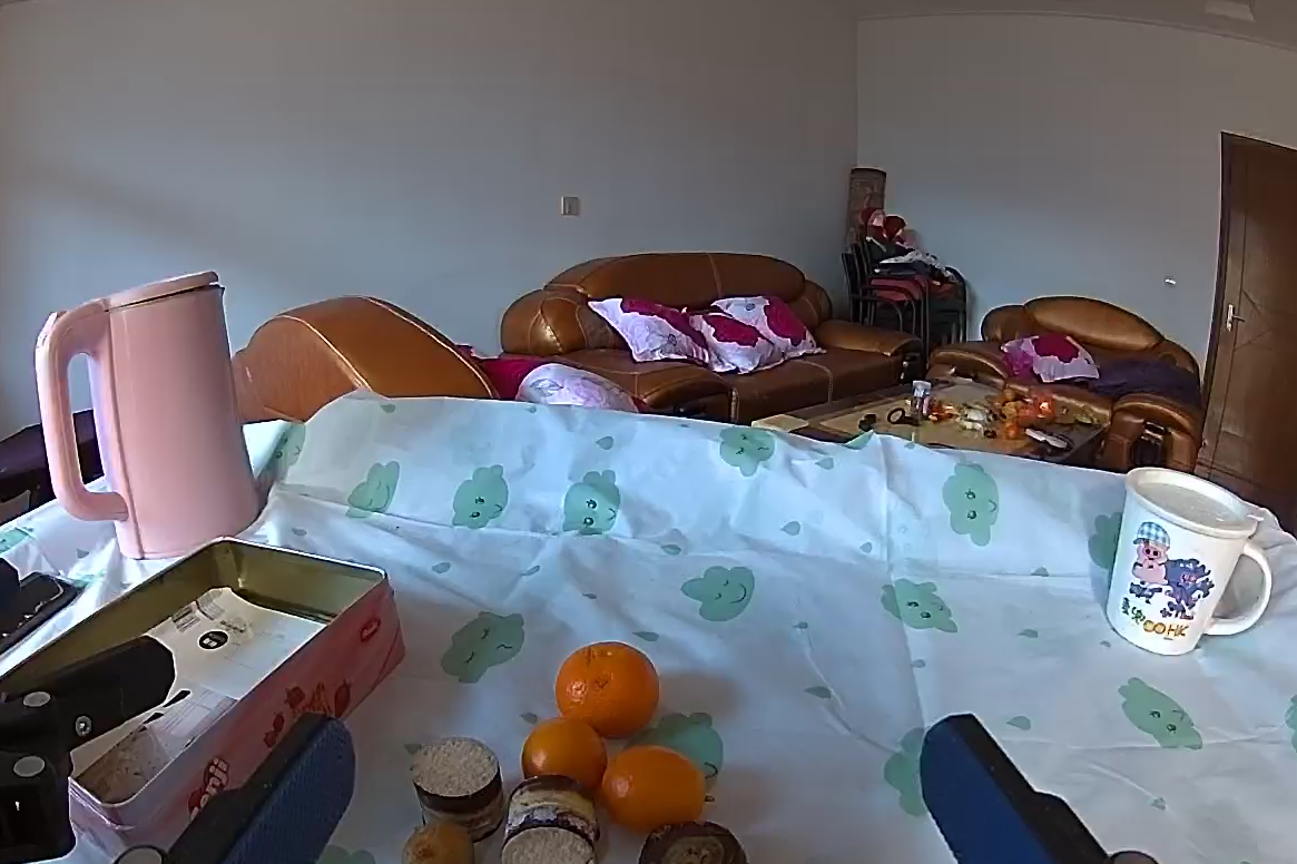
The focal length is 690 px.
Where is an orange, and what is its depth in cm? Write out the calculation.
Position in the image: (606, 687)
Edge pixels: (562, 662), (656, 711)
Size in pixels = √((656 - 562)² + (711 - 662)²) = 106 px
Actual size ≈ 4.7 cm
Distance from the camera = focal length · actual size / size in pixels = 690 · 4.7 / 106 = 30.6 cm
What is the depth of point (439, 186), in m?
2.48
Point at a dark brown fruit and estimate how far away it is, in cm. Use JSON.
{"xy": [698, 857], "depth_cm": 21.1}
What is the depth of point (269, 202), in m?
2.04
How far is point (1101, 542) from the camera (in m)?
0.42
